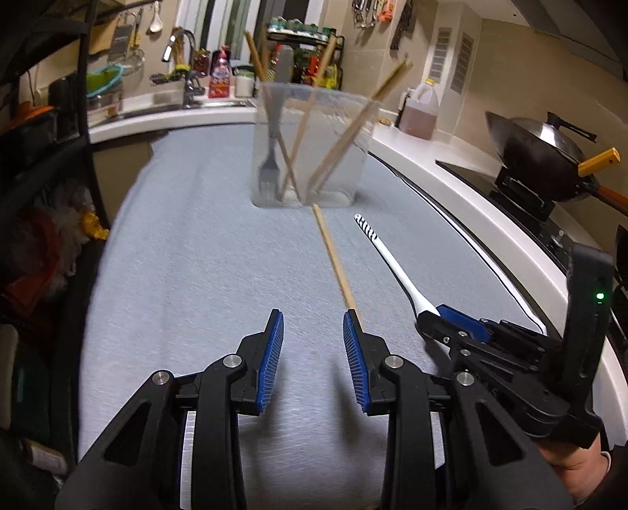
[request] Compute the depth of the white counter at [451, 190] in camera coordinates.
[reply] 34.3 centimeters
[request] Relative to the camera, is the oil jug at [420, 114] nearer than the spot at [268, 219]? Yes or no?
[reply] no
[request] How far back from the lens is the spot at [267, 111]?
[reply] 21.6 centimeters
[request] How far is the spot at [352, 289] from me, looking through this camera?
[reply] 21.4 centimeters
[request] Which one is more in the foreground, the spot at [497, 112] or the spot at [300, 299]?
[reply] the spot at [300, 299]
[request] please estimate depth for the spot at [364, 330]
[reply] 18.1 centimeters
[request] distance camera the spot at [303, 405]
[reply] 13.0 centimeters
